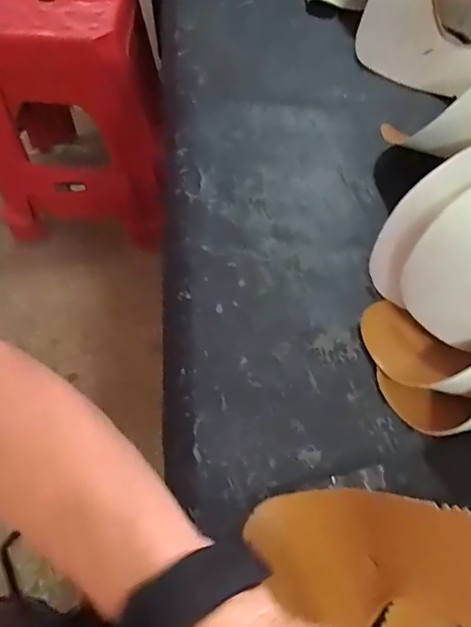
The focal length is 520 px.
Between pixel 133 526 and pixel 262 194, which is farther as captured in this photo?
pixel 262 194

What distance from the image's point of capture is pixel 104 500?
21.7 cm

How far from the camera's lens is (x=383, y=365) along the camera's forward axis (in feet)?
1.280

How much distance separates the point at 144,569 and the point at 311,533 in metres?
0.143

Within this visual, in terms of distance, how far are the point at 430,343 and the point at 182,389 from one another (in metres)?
0.197

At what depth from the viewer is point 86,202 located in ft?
4.431

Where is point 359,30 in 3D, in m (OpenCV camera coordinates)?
(0.143, -0.323, 0.572)

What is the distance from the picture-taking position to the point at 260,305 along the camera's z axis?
1.389 ft

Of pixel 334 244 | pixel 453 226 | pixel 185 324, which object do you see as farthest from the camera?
pixel 334 244

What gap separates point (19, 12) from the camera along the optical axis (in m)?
1.217

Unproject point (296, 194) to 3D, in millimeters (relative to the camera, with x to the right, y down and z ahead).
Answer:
(60, -116, 494)

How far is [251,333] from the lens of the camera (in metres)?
0.409

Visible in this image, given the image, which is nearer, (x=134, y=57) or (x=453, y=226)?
(x=453, y=226)

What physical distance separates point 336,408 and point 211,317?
0.121 m

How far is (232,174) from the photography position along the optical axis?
49.6 cm

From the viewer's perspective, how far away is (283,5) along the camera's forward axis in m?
0.647

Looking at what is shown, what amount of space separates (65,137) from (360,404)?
62.77 inches

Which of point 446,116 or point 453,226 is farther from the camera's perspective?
point 446,116

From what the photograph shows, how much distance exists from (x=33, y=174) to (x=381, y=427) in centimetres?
120.5

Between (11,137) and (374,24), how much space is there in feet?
3.453

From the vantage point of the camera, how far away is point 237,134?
53.2 cm

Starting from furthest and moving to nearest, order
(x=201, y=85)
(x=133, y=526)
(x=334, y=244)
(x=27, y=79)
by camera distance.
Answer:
(x=27, y=79)
(x=201, y=85)
(x=334, y=244)
(x=133, y=526)

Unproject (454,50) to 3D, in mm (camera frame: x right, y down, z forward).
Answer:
(240, -288, 538)
